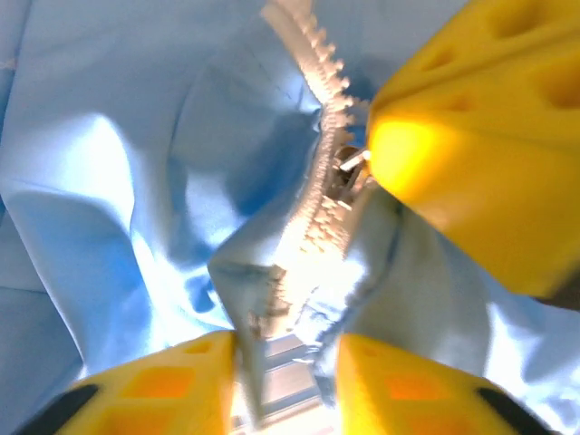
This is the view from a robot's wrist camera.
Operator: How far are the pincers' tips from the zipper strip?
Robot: 1.3 inches
